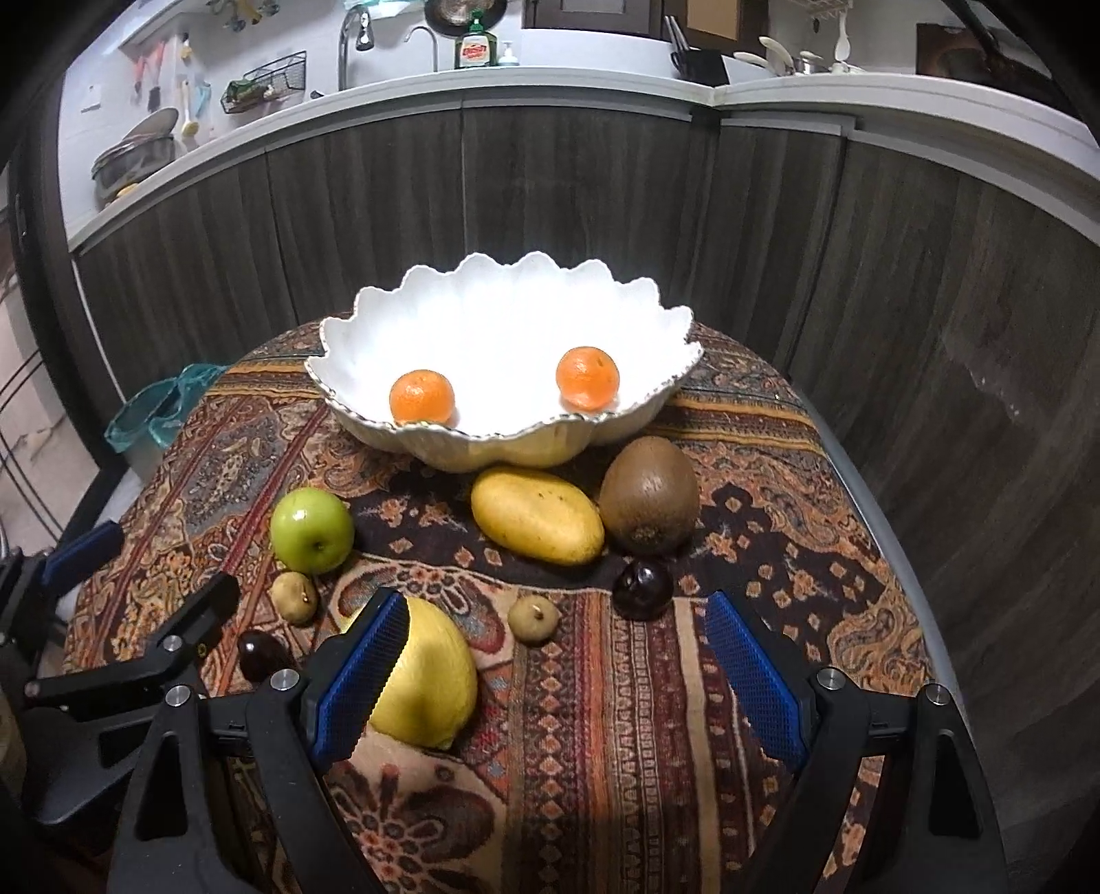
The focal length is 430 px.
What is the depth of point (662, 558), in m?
0.22
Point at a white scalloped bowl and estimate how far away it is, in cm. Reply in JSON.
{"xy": [487, 324], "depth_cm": 39.2}
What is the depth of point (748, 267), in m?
0.53
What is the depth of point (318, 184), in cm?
57.3
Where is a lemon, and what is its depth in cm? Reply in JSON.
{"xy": [430, 696], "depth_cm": 13.1}
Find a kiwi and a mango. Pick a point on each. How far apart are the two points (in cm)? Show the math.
Kiwi: at (651, 488), depth ≈ 20.0 cm
Mango: at (529, 510), depth ≈ 20.9 cm
Gap across the image ≈ 6.0 cm
Depth gap = 20.9 - 20.0 = 0.9 cm
Total distance = sqrt(gap across the image^2 + depth gap^2) = sqrt(6.0^2 + 0.9^2) = 6.1 cm
